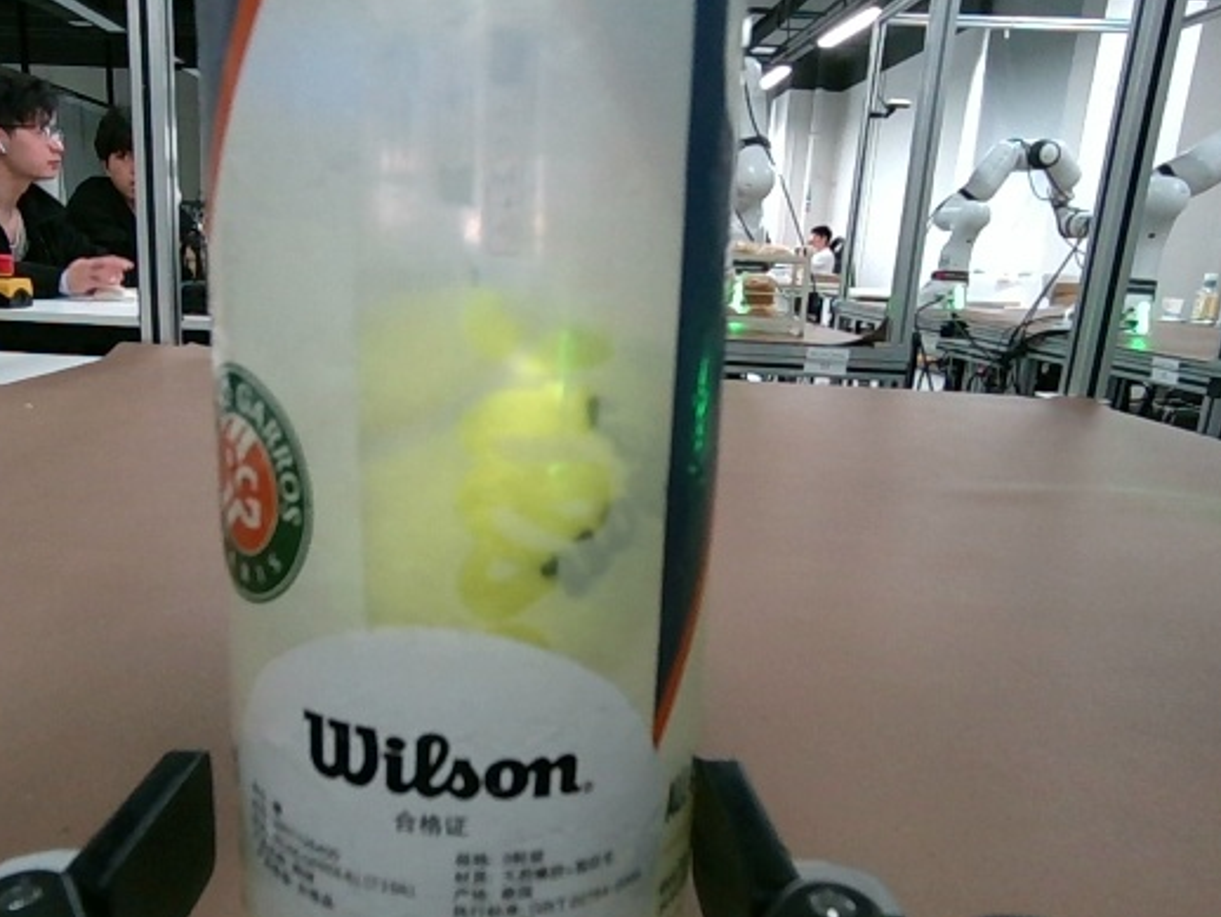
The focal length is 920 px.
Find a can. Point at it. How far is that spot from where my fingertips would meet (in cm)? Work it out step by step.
Where the fingertips would meet: pixel (451, 818), depth ≈ 16.4 cm
Can: pixel (467, 95), depth ≈ 9.7 cm
Ahead = object depth - fingertip depth = 9.7 - 16.4 = -6.7 cm
Right of the fingertips ≈ 0.6 cm
Down from the fingertips ≈ -10.2 cm
Straight-line distance = √(ahead² + right² + down²) = √((-6.7)² + 0.6² + (-10.2)²) = 12.2 cm
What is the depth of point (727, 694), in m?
0.324
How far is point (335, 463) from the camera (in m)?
0.110
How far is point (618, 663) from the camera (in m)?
0.118
